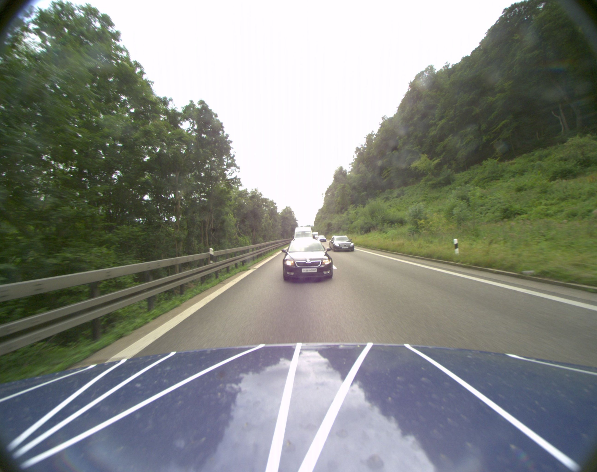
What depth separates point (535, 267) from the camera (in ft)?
21.1

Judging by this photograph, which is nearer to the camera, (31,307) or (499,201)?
(31,307)

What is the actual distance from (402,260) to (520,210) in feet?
68.9

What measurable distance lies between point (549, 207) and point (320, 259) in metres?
27.0

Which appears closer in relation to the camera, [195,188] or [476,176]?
[195,188]

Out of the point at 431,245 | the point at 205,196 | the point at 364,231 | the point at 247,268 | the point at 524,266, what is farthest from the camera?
the point at 364,231

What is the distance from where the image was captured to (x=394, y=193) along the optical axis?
7139cm

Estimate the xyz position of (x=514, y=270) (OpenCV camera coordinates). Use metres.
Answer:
(7.00, 1.05, 6.84)

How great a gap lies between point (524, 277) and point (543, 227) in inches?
290

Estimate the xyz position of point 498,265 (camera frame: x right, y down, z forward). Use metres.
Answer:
(7.06, 0.95, 7.42)

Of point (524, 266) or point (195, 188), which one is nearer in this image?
point (524, 266)

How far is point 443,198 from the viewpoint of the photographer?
4986 centimetres

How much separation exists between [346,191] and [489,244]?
70549 millimetres

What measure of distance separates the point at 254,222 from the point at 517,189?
38609mm

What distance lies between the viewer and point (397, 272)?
28.2ft

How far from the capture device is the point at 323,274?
8.83 m

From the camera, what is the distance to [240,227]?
31.9 metres

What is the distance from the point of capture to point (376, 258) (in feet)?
44.2

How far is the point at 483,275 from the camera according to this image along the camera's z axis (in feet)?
24.9

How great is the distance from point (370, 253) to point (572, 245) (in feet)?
33.4

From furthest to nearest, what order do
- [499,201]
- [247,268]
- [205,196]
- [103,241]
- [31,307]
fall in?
1. [499,201]
2. [205,196]
3. [247,268]
4. [103,241]
5. [31,307]

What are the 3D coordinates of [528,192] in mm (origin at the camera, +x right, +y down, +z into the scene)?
(27788, -5562, 25414)

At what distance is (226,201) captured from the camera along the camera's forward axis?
69.8 ft
